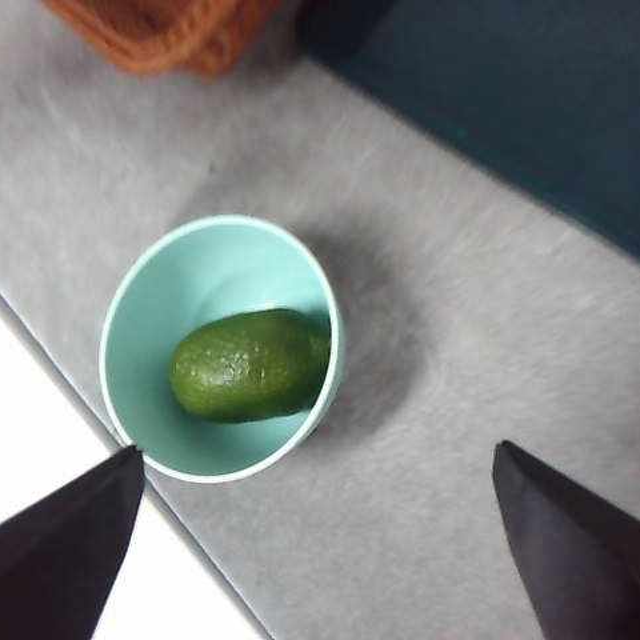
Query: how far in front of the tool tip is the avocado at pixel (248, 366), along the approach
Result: approximately 13.4 cm
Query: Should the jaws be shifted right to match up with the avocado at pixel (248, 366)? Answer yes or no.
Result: no
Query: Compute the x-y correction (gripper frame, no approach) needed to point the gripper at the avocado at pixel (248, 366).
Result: left by 3.1 cm and down by 4.3 cm
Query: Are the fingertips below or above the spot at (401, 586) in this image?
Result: above
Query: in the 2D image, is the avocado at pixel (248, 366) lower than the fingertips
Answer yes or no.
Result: no
